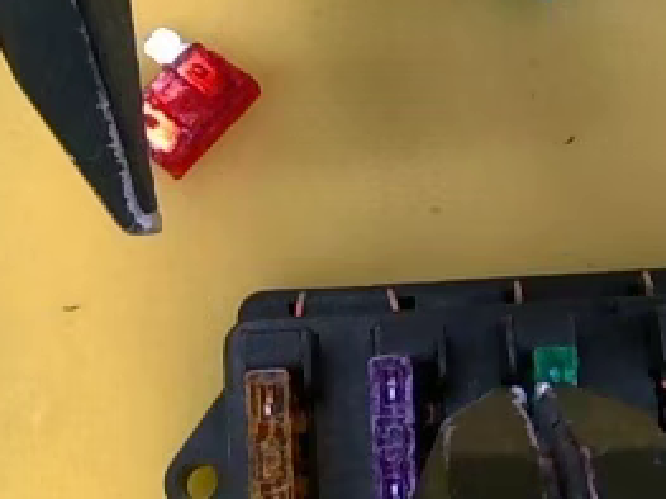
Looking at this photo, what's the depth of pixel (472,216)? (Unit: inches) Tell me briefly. Pixel (472,216) appears at a camera distance of 5.9 inches.
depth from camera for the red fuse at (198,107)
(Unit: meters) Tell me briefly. In camera coordinates, the red fuse at (198,107) has a depth of 0.150 meters.
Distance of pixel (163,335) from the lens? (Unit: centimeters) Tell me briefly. Pixel (163,335) lies at roughly 14.6 centimeters from the camera.
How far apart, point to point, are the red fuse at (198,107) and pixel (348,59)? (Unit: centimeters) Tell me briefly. The red fuse at (198,107) and pixel (348,59) sit about 2.5 centimeters from each other.
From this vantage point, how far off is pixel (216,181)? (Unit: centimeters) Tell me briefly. Pixel (216,181) is at a depth of 15.2 centimeters.
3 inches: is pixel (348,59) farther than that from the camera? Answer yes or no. Yes.
